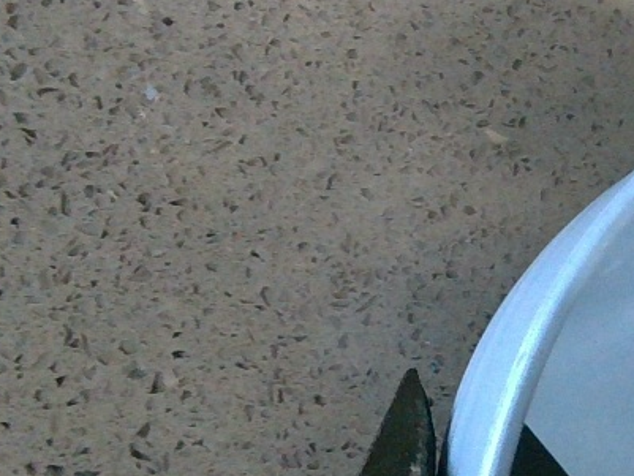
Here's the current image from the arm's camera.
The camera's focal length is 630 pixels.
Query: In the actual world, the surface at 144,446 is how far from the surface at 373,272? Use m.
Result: 0.056 metres.
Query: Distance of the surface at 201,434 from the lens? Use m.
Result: 0.122 metres.
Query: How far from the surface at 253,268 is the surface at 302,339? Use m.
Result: 0.018 metres.
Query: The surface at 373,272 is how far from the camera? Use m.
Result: 0.134 metres.
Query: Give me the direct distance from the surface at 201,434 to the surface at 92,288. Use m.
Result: 0.035 metres.
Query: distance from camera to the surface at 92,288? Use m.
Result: 0.123 metres.
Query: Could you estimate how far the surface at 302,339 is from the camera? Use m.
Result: 0.129 metres.
